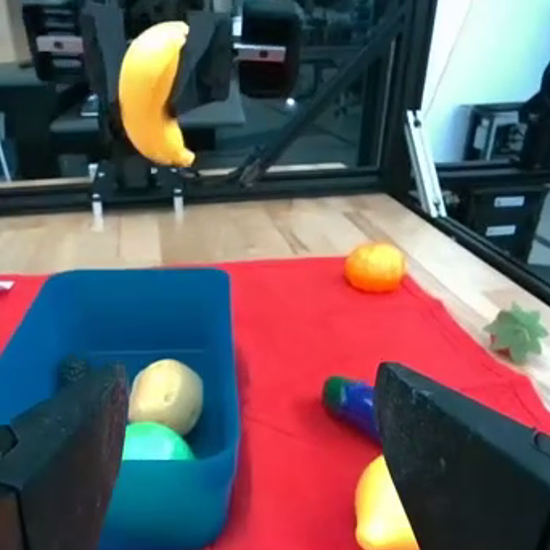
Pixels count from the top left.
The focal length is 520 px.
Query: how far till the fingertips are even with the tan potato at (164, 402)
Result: Around 156 mm.
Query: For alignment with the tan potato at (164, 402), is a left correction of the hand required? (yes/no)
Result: Yes.
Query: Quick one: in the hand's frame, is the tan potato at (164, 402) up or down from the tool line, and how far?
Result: 100 mm down.
